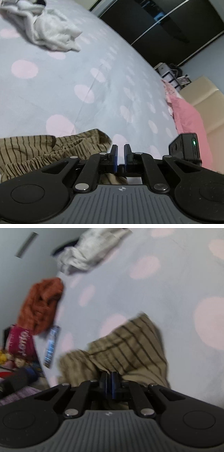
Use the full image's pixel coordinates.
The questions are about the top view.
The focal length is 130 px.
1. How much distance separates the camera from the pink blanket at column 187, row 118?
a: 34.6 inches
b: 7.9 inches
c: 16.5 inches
a
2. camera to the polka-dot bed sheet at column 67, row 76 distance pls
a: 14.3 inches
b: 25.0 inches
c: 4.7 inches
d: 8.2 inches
a
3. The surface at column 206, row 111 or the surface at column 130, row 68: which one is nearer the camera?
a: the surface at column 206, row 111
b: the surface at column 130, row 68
b
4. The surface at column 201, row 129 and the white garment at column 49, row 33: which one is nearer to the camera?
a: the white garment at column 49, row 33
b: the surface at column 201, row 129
a
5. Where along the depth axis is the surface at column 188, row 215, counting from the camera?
1.4 inches
